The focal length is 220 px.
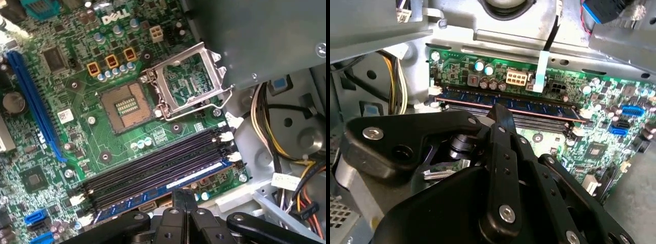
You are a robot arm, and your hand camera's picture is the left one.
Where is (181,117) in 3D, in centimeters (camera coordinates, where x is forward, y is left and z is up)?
(21.7, -1.9, 0.4)

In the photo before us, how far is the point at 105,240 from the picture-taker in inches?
3.42

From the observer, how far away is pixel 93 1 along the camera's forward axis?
21.0 cm

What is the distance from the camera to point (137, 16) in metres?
0.21

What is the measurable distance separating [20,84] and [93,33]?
0.08m

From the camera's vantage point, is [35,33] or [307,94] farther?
[307,94]

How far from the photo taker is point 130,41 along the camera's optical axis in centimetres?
21.3

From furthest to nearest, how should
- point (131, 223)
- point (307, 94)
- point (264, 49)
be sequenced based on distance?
point (307, 94) → point (264, 49) → point (131, 223)

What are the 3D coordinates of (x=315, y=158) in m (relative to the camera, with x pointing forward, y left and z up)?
(0.193, -0.138, -0.033)

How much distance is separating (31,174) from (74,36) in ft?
0.46

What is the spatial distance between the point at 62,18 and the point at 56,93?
0.07 metres

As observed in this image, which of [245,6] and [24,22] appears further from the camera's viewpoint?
[24,22]

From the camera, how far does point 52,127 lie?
0.21 metres

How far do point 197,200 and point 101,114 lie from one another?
125 millimetres

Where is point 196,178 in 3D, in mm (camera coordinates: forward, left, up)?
(193, -30, -51)

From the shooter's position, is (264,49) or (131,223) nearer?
(131,223)

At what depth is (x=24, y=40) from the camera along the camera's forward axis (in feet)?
0.69

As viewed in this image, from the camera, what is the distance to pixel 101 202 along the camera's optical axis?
0.21 m

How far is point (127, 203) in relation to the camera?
197 millimetres

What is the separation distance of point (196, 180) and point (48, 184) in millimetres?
143

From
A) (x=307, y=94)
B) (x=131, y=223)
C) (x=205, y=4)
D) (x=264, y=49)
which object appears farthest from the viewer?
(x=307, y=94)

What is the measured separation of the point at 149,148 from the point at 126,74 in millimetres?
75

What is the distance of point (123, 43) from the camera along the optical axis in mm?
213
